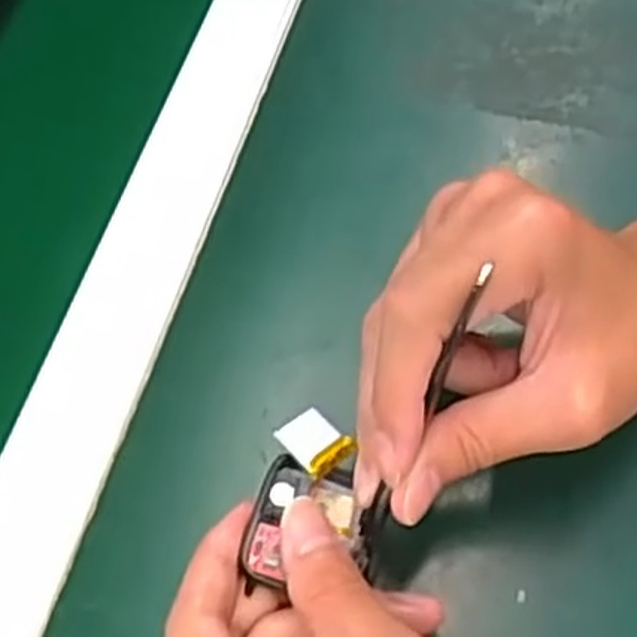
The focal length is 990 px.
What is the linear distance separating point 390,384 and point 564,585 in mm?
123

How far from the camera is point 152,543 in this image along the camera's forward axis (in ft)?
1.238

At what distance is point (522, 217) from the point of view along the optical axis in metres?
0.288

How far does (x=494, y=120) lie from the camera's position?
43.9 cm

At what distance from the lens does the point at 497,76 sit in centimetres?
44.7

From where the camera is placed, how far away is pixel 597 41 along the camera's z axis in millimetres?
452

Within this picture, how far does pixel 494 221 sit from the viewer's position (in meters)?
0.293

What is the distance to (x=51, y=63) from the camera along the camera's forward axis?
0.546 m

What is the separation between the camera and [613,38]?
0.452 meters

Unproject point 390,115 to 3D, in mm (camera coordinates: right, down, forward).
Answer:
(33, -92, 440)

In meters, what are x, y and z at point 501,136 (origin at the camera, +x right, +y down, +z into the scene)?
(0.083, -0.083, 0.437)

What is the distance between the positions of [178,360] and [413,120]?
0.148 metres

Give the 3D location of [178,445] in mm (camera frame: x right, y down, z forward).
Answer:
(-51, 46, 390)

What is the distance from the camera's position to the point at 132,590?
0.371 metres

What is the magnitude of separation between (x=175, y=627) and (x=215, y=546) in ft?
0.104

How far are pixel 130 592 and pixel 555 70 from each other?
11.15 inches
